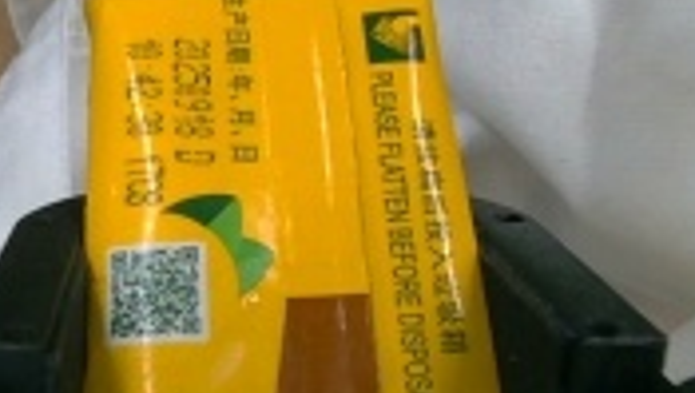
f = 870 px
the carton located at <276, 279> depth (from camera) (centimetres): 8.2
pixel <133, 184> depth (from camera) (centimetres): 8.3
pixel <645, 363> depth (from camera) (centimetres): 7.2
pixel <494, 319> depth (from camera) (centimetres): 8.3
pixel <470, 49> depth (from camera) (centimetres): 23.3
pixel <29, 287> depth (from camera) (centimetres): 7.2
